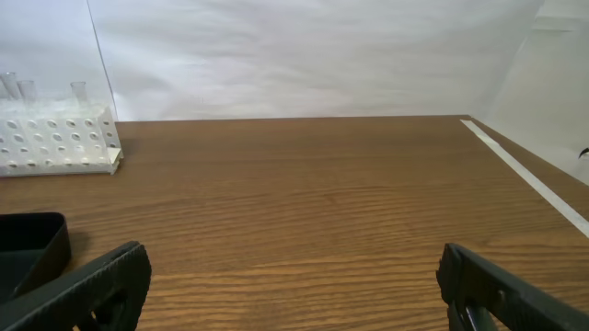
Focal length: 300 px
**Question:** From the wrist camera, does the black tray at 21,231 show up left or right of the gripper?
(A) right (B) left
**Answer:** (B)

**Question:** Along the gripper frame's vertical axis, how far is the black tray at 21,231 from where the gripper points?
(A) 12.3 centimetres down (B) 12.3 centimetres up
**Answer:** (A)

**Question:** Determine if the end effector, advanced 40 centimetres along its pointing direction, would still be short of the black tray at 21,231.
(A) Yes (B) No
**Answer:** (B)

